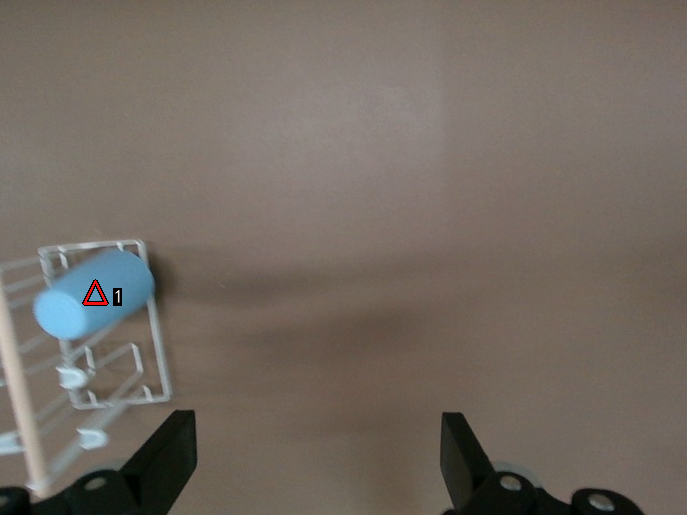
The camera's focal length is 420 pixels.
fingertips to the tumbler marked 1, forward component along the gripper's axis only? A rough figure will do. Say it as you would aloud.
Twenty-six centimetres.
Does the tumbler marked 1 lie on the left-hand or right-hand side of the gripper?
Left.
